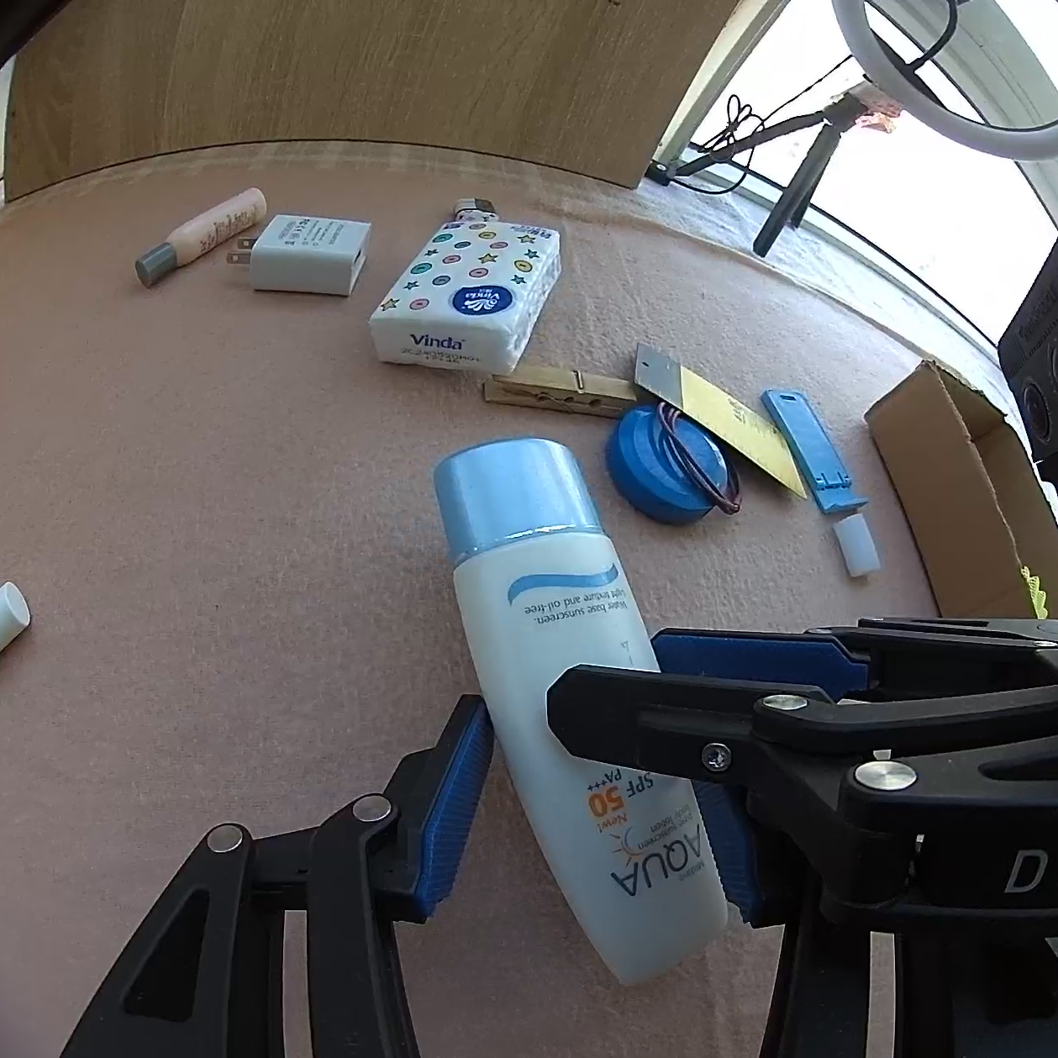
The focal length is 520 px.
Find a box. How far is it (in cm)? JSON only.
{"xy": [463, 305], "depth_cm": 15.5}
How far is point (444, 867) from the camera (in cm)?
7.4
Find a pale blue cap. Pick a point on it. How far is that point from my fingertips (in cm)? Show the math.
Where the fingertips would meet: at (589, 708), depth: about 13.1 cm
Pale blue cap: at (501, 491), depth: about 12.0 cm
Forward = object depth - fingertip depth = 12.0 - 13.1 = -1.1 cm
Right of the fingertips: about -2.1 cm
Down from the fingertips: about -5.4 cm
Distance = sqrt(forward^2 + right^2 + down^2) = sqrt((-1.1)^2 + (-2.1)^2 + (-5.4)^2) = 5.9 cm
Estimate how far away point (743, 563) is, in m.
0.204
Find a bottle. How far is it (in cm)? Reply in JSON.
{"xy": [543, 589], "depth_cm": 11.3}
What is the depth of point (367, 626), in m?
0.137
